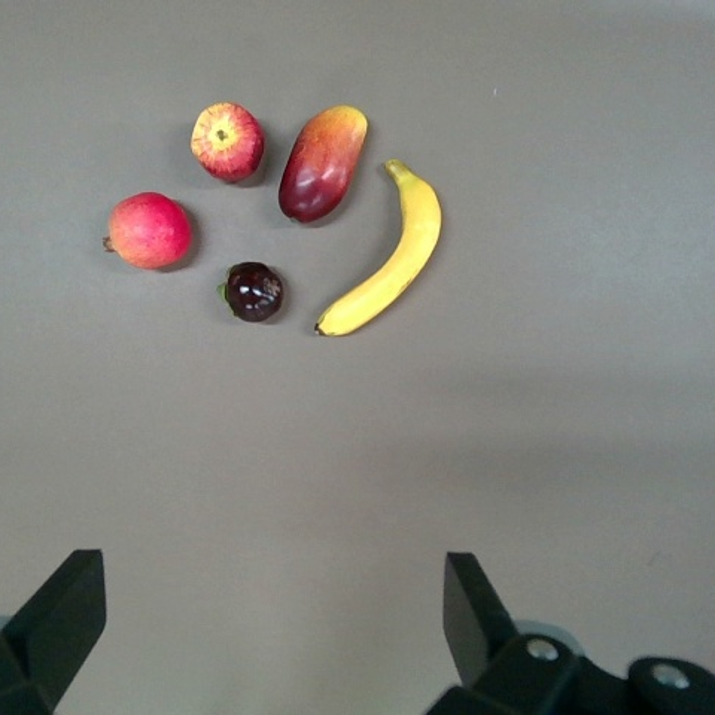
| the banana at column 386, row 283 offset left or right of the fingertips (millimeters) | right by 85 |
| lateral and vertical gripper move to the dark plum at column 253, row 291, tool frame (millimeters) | left by 46, then up by 98 |
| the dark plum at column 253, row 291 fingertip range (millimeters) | 432 |
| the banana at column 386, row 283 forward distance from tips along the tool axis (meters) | 0.421 |
